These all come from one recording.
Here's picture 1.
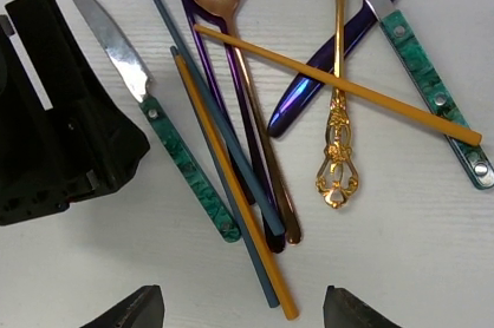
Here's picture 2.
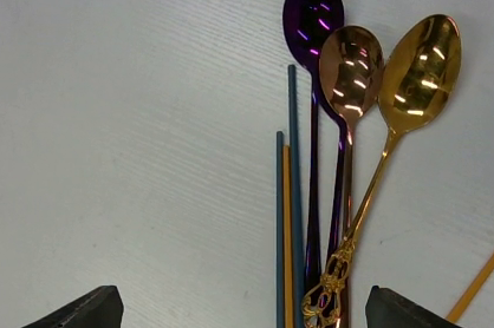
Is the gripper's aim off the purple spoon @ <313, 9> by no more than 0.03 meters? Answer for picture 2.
no

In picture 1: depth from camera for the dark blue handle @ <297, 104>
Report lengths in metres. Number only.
0.286

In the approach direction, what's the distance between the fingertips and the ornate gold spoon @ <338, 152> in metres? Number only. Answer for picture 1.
0.136

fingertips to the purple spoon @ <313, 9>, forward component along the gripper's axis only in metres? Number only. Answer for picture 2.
0.207

